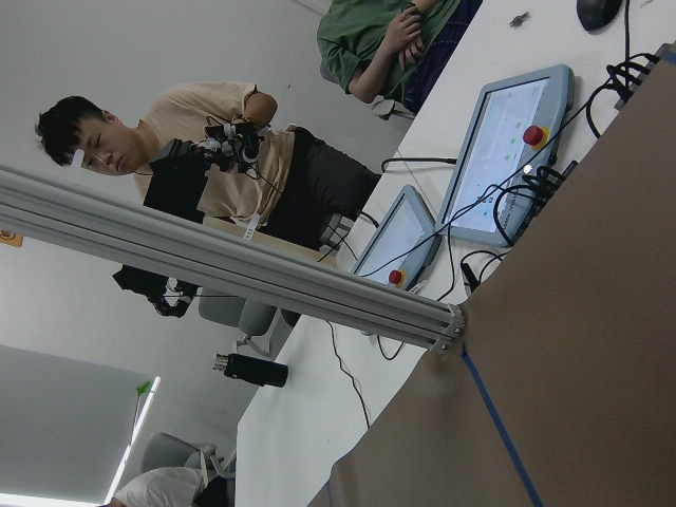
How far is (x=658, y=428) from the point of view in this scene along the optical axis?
400mm

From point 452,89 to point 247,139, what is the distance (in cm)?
55.9

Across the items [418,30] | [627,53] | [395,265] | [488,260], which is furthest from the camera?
[418,30]

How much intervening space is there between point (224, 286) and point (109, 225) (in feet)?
0.451

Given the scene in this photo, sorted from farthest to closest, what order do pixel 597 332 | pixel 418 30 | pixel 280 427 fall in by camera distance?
1. pixel 418 30
2. pixel 280 427
3. pixel 597 332

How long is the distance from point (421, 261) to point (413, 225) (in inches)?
3.97

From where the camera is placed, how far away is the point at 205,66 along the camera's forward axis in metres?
2.222

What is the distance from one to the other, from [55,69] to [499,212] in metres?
2.150

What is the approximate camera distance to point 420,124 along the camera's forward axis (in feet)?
3.920

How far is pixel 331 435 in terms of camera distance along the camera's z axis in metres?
1.135

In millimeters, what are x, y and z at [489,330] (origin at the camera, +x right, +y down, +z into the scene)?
(189, 98, 614)

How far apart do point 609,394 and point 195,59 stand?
2.208 meters

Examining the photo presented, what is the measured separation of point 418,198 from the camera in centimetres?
104.2

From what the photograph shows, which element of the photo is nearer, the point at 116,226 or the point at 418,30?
the point at 116,226

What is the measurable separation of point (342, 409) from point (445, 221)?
0.509 metres

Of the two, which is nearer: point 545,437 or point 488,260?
point 545,437

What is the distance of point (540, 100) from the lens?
771 millimetres

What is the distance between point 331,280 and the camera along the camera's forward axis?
22.73 inches

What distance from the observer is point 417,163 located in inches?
45.41

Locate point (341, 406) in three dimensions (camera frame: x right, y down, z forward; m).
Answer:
(0.006, 0.357, 1.131)

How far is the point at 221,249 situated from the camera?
531mm

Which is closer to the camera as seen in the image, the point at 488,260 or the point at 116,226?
the point at 116,226

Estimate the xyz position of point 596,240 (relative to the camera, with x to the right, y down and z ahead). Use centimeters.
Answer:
(26.9, -1.2, 51.1)
